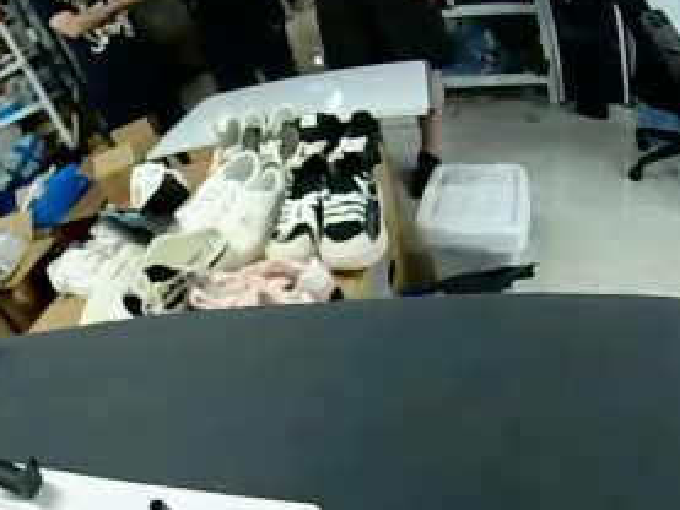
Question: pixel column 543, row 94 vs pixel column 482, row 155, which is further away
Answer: Pixel column 543, row 94

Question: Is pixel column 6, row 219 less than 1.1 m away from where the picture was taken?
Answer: No

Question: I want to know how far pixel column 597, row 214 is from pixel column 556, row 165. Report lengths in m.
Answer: 0.42 m

